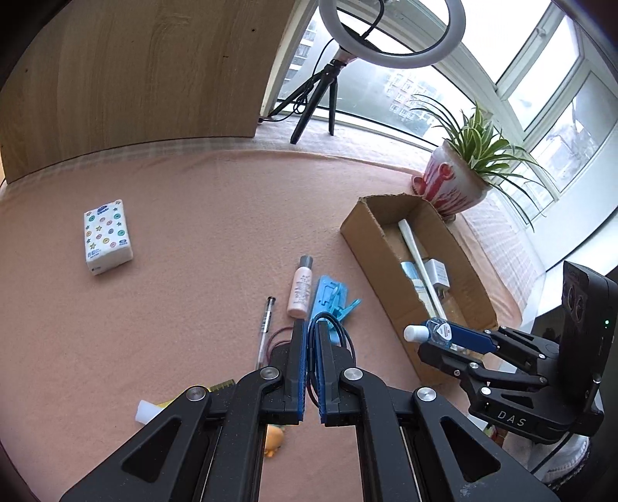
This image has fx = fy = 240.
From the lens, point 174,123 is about 31.7 centimetres away.
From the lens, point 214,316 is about 22.3 centimetres away.
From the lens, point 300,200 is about 36.0 centimetres away.
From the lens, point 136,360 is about 16.6 centimetres away.
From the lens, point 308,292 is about 25.6 centimetres away.
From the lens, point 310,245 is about 31.8 centimetres away.
